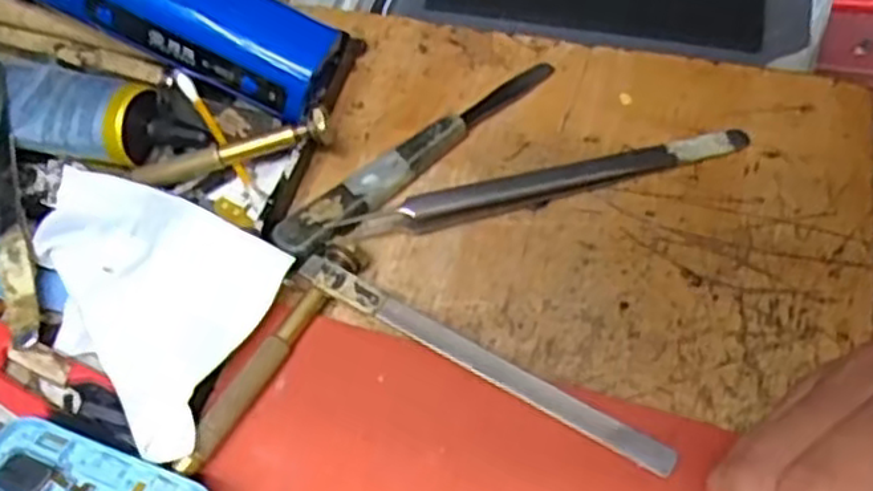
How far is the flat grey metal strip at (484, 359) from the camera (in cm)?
26.5
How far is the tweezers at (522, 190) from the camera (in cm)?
30.5
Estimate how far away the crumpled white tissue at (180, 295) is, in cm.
26.9
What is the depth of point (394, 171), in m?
0.311
